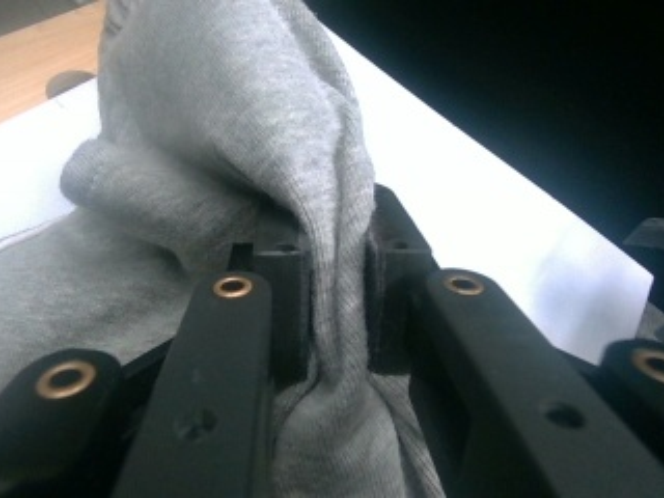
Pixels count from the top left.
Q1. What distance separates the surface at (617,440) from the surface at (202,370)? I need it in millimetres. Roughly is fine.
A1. Close to 50 mm.

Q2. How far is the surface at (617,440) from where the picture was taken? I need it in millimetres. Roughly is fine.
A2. I'd estimate 52 mm.

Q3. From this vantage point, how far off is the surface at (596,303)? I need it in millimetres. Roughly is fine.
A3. I'd estimate 421 mm.

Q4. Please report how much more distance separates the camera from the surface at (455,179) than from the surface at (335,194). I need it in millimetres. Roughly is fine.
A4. The surface at (455,179) is farther by 343 mm.

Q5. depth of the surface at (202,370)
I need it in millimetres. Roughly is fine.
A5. Maybe 59 mm.

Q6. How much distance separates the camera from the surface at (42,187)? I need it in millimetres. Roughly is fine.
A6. Around 299 mm.

